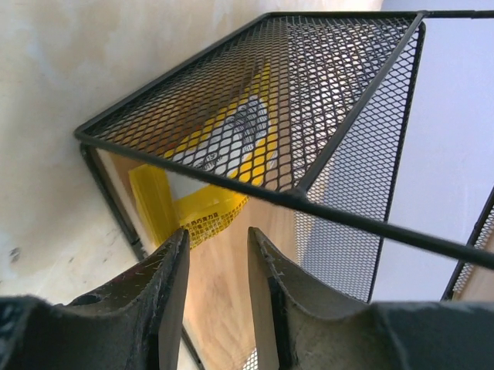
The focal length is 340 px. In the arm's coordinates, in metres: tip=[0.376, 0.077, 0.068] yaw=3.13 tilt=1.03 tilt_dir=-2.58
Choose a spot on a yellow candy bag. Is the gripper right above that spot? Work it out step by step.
Yellow candy bag: at (208, 209)
Spot straight below the gripper: (172, 216)
Offset right in the picture ≈ 0.015 m
Offset up in the picture ≈ 0.001 m
Picture right, in the arm's axes = (cos(yaw), sin(yaw)) = (cos(3.13), sin(3.13)) = (-1.000, 0.012)
Picture up, in the arm's axes = (-sin(yaw), cos(yaw)) = (-0.012, -1.000)
Move = offset right · picture right + offset up · picture up = 0.015 · (-1.000, 0.012) + 0.001 · (-0.012, -1.000) = (-0.015, -0.001) m
Goal = tip + move = (0.376, 0.077) + (-0.015, -0.001) = (0.361, 0.076) m
Length of the move = √((-0.015)² + (-0.001)²) = 0.015 m
Lined up (within 0.02 m)? 0.015 < 0.02, so yes
